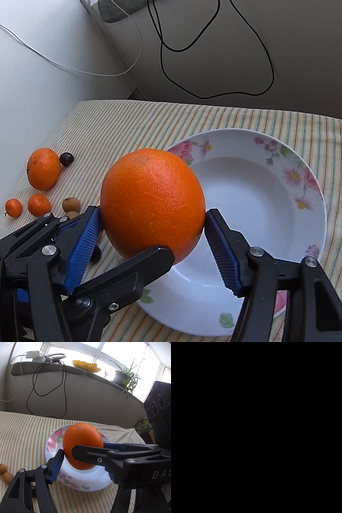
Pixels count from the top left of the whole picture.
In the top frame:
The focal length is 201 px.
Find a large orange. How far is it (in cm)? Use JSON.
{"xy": [149, 189], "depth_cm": 9.8}
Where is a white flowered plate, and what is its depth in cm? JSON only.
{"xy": [309, 182], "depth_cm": 11.9}
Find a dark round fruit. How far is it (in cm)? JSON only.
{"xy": [66, 159], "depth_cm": 32.5}
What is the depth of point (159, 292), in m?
0.13
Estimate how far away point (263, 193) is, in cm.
15.5
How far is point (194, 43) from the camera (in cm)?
38.6
